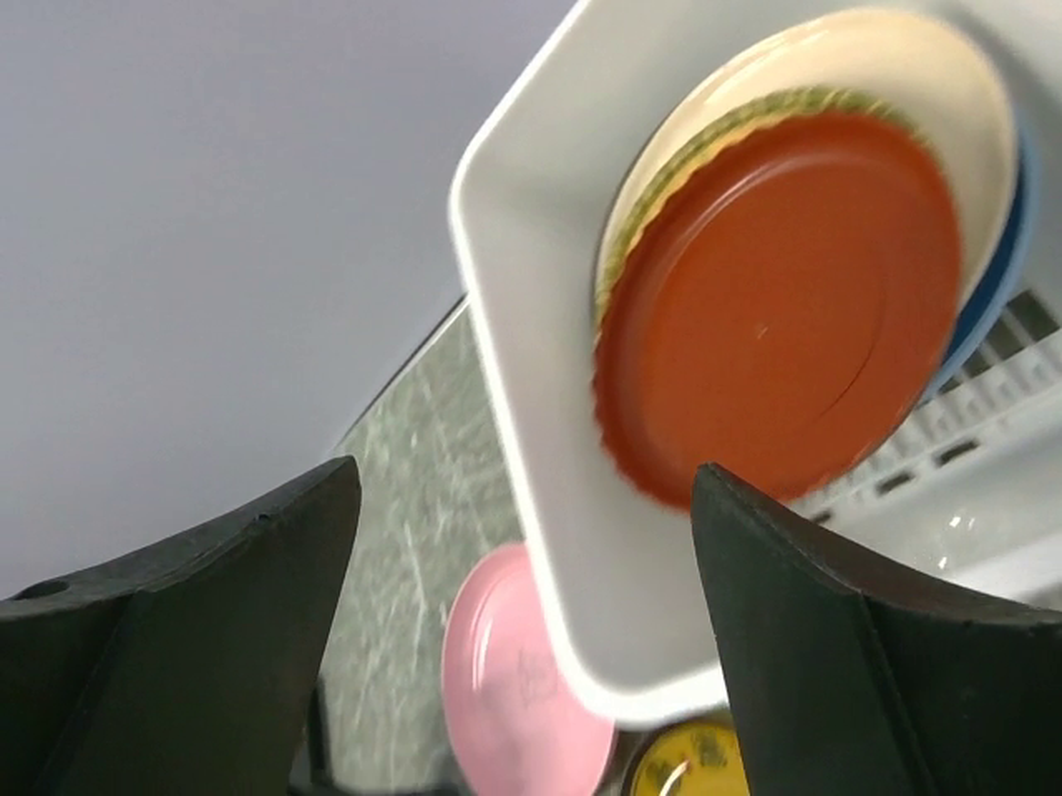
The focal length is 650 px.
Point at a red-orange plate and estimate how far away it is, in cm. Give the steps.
Pixel: (775, 327)
Opposite edges: (663, 501), (897, 128)
Size in pixels = sqrt((897 - 663)**2 + (501 - 128)**2) = 440 px
Physical size ~ 16.7 cm
Depth = focal length * physical size / size in pixels = 650 * 16.7 / 440 = 24.7 cm
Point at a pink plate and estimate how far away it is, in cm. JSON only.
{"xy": [525, 738], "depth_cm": 50.2}
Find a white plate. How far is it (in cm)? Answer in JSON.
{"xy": [901, 57], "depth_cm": 26.8}
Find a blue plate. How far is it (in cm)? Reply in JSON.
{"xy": [989, 297], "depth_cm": 23.4}
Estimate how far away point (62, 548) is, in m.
0.879
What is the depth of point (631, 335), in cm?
33.7
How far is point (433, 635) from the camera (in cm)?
62.3
